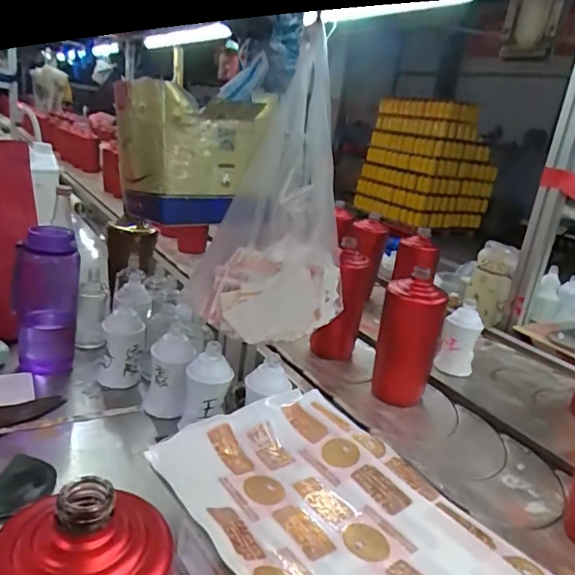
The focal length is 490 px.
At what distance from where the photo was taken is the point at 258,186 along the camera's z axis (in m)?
0.527

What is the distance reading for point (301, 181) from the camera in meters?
0.524

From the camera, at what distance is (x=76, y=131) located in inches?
77.70

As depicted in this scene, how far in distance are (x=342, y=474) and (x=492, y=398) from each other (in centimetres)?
40.4

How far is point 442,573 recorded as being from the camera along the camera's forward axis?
400 mm

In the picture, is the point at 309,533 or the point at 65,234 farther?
the point at 65,234

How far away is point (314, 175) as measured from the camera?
0.521 metres

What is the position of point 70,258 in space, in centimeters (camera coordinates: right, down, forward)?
(-28.2, -3.8, 63.5)

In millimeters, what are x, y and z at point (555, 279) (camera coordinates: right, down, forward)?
(663, -19, 1212)

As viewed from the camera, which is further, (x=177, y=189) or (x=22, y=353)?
(x=22, y=353)

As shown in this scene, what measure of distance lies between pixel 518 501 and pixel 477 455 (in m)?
0.079

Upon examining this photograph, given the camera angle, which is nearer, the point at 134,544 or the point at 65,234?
the point at 134,544

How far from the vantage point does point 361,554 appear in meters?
0.406

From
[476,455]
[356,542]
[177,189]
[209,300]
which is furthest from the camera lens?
[476,455]

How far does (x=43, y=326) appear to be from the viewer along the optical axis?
66.8 centimetres

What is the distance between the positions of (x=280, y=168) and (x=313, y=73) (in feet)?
0.346

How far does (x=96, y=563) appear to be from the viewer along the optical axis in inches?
8.50

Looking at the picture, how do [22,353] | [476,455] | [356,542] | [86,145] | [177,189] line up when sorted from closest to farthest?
1. [356,542]
2. [177,189]
3. [476,455]
4. [22,353]
5. [86,145]

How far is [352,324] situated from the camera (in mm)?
818

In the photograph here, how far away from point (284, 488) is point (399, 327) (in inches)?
11.21

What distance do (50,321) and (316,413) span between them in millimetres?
393

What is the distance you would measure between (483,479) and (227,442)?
306 mm

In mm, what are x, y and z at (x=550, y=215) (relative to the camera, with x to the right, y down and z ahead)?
(526, -144, 981)
